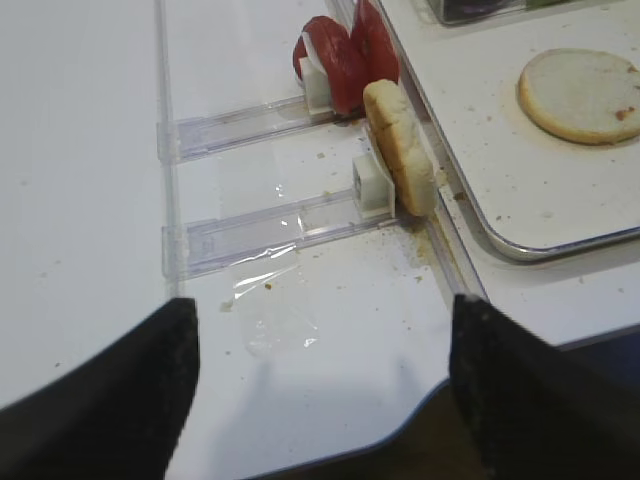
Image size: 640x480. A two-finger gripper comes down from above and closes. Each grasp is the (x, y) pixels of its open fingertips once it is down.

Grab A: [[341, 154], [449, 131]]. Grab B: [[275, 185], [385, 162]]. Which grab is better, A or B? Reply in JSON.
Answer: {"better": "A", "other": "finger_hits_object"}

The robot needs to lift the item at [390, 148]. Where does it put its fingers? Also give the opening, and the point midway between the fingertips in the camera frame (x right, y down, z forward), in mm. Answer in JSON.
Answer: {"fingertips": [[350, 156], [437, 126]], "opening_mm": 53, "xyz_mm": [41, -43, 279]}

